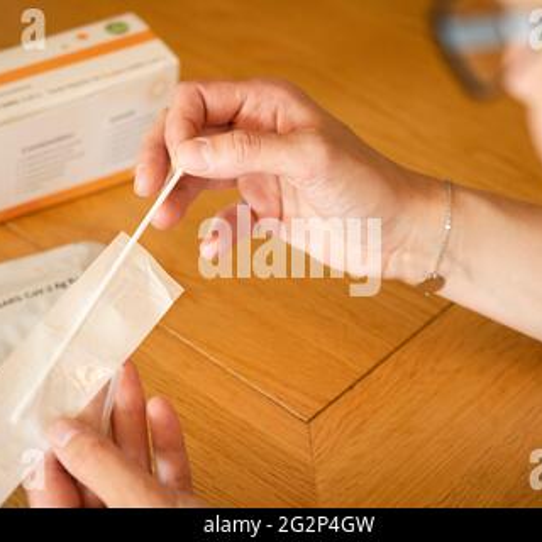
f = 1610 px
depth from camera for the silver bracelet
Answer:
~79.3 cm
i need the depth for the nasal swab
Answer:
~70.9 cm
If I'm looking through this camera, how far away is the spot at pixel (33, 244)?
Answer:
~81.1 cm
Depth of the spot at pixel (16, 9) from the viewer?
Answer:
~93.8 cm
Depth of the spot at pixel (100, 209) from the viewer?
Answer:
~83.3 cm
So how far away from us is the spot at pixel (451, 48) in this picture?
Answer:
~56.9 cm
